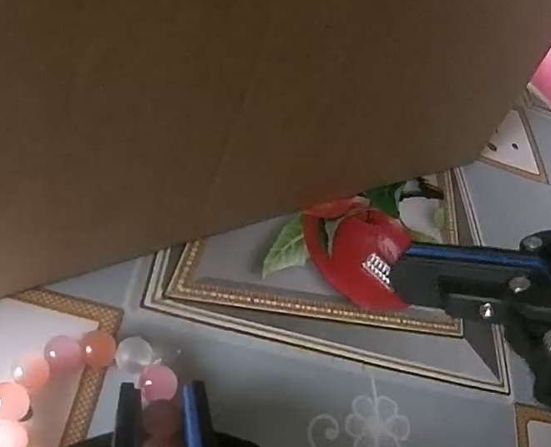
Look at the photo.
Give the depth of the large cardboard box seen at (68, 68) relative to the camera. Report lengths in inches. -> 3.2
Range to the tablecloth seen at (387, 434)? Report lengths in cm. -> 13.4
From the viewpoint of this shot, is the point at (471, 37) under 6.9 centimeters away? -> No
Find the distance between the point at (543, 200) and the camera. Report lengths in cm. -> 25.1
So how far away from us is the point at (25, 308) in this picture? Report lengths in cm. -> 12.3
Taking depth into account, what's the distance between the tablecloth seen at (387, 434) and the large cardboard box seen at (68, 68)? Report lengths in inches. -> 4.8
